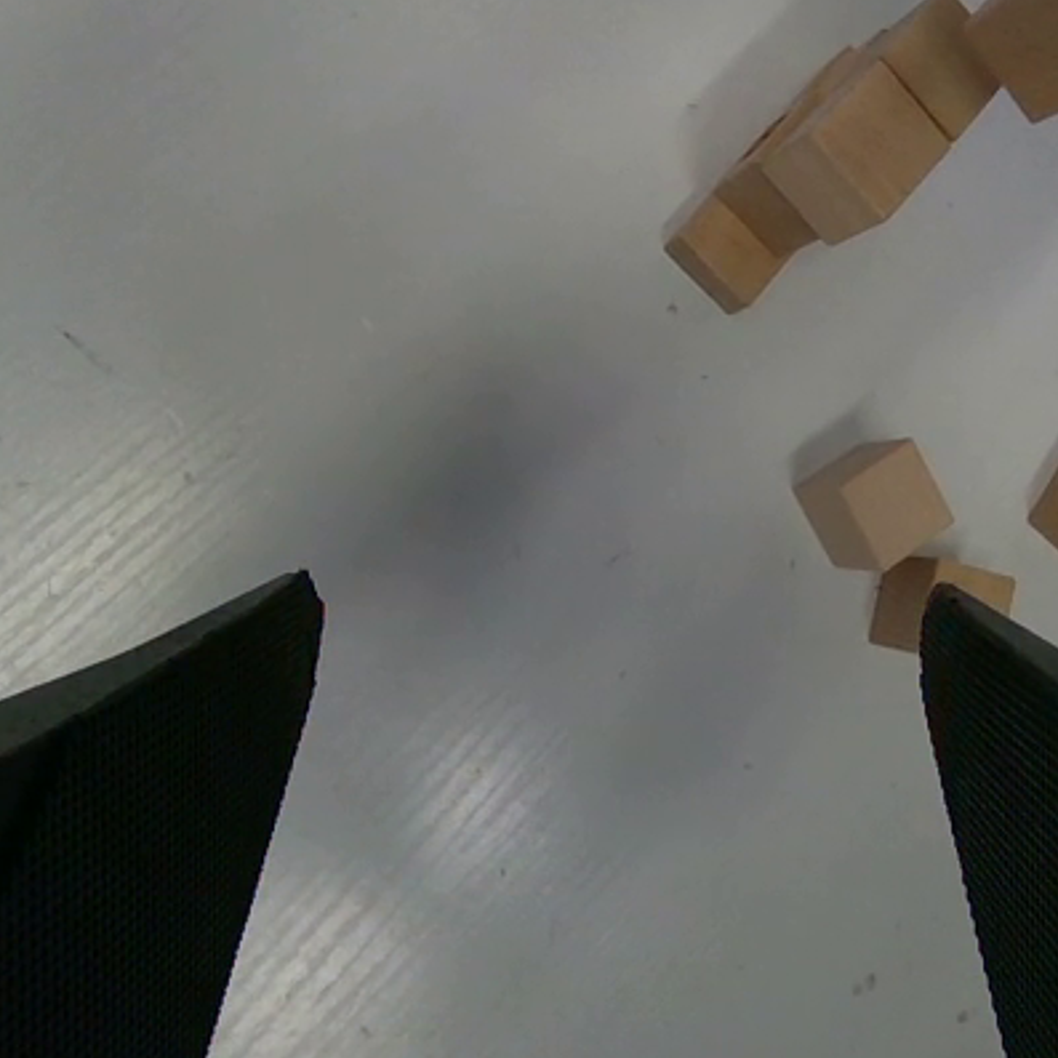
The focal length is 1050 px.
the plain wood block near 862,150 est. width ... 41 millimetres
